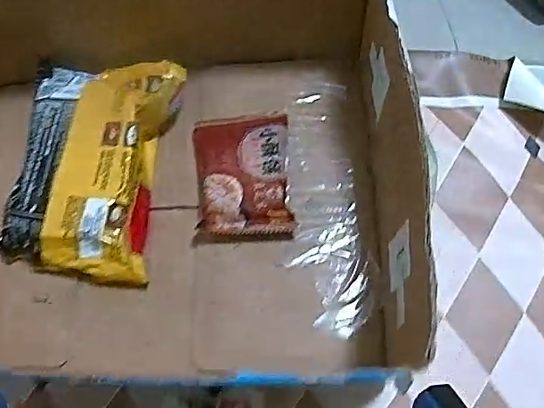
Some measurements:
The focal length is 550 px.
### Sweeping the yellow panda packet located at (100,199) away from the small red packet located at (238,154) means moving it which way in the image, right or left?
left

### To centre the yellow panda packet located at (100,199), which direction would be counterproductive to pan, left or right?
right

